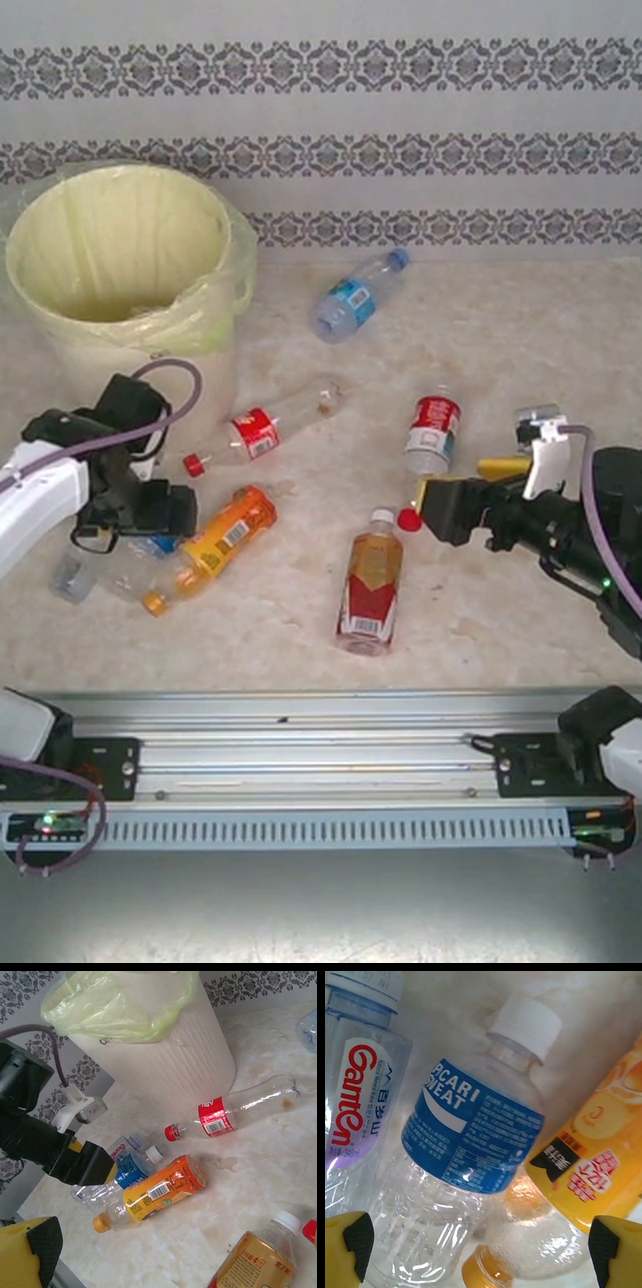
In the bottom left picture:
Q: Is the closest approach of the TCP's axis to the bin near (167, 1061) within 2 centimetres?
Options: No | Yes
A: No
